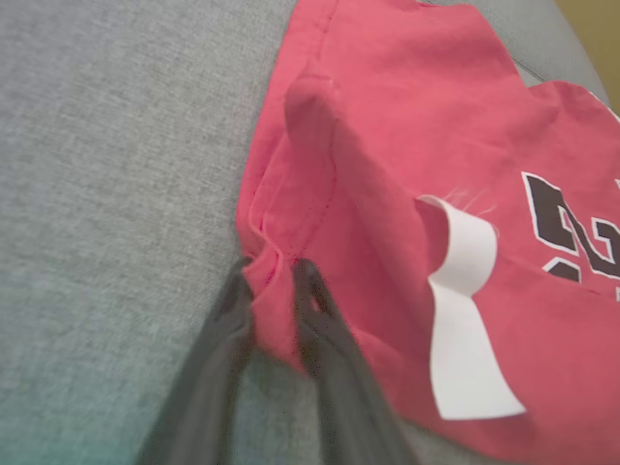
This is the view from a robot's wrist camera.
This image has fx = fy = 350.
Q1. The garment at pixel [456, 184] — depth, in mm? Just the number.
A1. 159

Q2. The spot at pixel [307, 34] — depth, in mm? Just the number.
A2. 156

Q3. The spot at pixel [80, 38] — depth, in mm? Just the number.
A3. 101

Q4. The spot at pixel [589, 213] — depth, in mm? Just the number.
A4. 206

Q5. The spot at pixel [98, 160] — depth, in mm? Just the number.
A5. 89

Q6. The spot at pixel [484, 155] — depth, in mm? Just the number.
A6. 178

